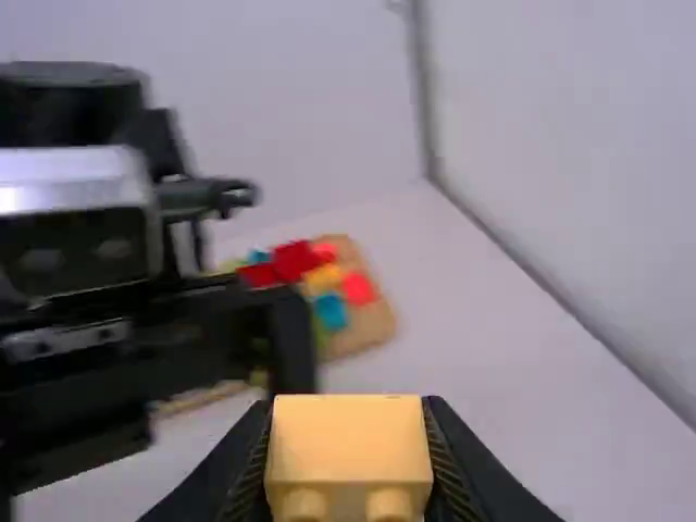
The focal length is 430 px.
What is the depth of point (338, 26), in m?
0.677
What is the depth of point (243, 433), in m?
0.075
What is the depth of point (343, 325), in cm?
52.7
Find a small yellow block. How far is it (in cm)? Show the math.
Pixel: (324, 277)
Endpoints: (306, 286), (342, 271)
Size in pixels = √((342 - 306)² + (286 - 271)²) = 39 px
Physical size ≈ 5.5 cm
Depth = focal length × physical size / size in pixels = 430 × 5.5 / 39 = 60.6 cm
